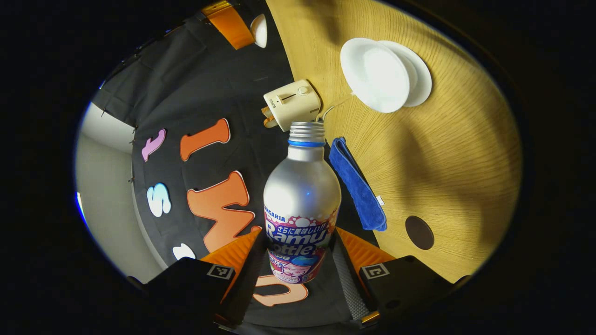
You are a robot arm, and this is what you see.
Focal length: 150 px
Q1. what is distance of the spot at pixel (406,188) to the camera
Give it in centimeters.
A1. Its depth is about 19.3 centimeters.

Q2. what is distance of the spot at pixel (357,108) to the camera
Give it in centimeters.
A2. Its depth is about 22.4 centimeters.

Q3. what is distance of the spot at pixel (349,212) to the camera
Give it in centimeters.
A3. Its depth is about 49.1 centimeters.

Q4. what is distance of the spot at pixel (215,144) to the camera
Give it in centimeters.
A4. Its depth is about 56.2 centimeters.

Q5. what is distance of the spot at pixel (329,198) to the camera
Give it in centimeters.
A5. Its depth is about 9.7 centimeters.

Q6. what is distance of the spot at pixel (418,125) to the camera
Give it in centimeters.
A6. Its depth is about 11.4 centimeters.

